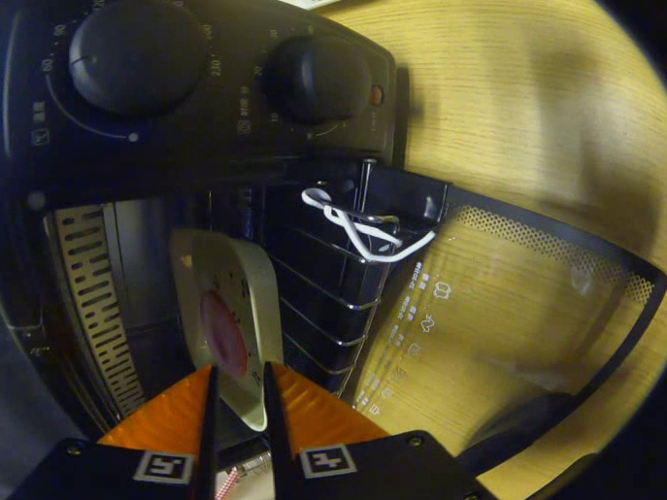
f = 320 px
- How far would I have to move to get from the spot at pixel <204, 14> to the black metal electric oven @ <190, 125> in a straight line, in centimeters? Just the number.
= 4
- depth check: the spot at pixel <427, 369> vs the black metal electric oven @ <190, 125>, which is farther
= spot at pixel <427, 369>
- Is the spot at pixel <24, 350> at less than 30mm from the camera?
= no
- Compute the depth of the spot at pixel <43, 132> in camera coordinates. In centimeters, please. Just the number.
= 5
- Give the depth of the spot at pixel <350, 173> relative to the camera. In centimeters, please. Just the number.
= 13
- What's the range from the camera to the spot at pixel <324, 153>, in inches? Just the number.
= 5
